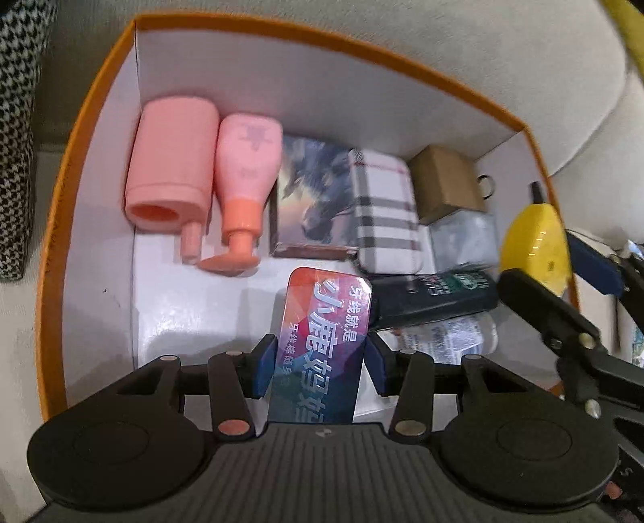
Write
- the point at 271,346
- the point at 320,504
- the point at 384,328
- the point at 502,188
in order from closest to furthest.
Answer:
the point at 320,504
the point at 271,346
the point at 384,328
the point at 502,188

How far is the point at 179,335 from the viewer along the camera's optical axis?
157 mm

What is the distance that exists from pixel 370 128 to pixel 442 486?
213mm

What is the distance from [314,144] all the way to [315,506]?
20.2 cm

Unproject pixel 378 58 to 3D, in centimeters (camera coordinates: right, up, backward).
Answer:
(3.2, 11.7, -13.5)

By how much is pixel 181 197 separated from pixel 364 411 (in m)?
0.176

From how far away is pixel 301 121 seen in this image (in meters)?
0.184

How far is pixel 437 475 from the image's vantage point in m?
0.046

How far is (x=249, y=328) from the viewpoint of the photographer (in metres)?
0.176

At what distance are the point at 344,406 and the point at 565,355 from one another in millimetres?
93

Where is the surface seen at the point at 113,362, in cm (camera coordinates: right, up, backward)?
(-9.9, -4.4, -11.2)

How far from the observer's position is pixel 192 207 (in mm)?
136

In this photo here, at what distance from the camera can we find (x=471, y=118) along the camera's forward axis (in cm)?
18.6

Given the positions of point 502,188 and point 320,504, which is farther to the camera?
point 502,188

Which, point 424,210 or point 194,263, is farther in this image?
point 424,210

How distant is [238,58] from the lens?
0.403ft

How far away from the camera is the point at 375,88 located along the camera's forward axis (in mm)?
159

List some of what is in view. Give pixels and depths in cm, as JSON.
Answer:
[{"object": "box", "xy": [100, 112], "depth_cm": 8.5}, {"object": "floss pack", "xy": [322, 342], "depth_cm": 12.5}, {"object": "pink bottles", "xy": [241, 177], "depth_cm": 15.6}]
